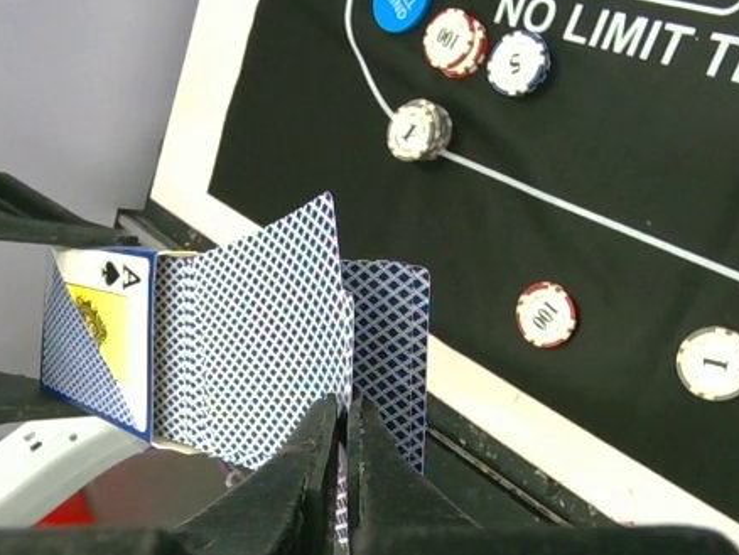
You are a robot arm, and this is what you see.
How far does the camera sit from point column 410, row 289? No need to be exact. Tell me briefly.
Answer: About 7 inches.
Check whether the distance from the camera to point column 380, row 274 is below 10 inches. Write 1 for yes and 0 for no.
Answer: 1
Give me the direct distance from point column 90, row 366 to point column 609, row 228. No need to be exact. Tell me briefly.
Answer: Roughly 12 inches.
